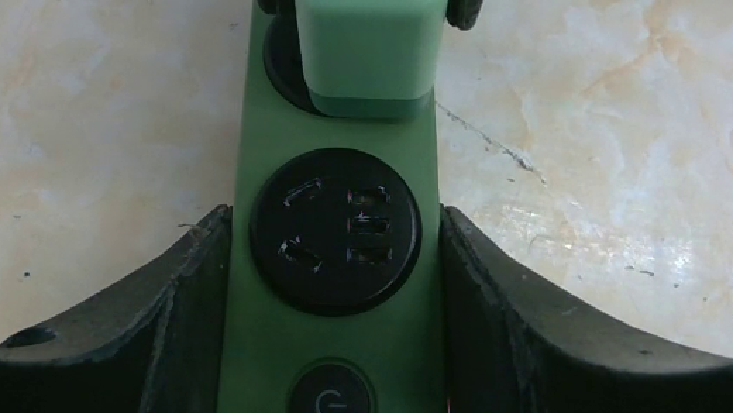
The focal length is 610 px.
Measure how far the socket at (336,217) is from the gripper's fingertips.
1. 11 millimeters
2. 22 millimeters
2
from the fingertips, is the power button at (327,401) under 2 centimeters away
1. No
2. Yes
1
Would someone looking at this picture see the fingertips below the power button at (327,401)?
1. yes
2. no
2
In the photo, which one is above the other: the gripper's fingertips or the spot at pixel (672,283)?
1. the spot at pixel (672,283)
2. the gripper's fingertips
2
